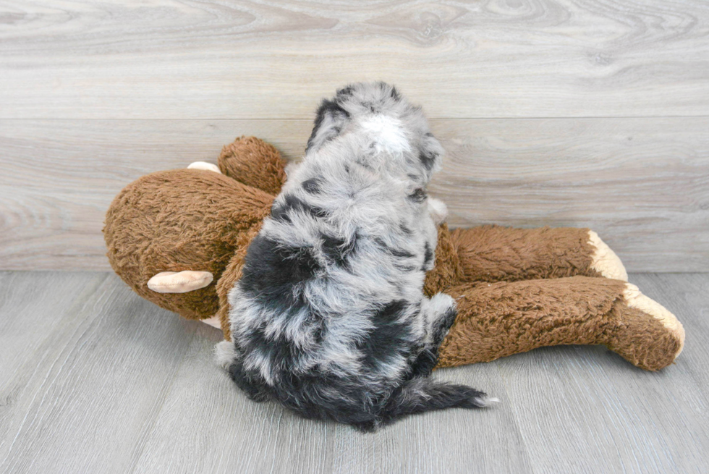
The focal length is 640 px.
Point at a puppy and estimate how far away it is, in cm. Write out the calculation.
Location: (347, 273)
Endpoints: (330, 418), (376, 82)
Size in the image = √((376 − 330)² + (418 − 82)²) = 339 px
Actual size ≈ 27.3 cm
Depth = focal length × actual size ÷ size in the image = 640 × 27.3 ÷ 339 = 51.5 cm
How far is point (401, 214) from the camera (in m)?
0.525
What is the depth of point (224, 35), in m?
0.616
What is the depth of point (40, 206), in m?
0.717
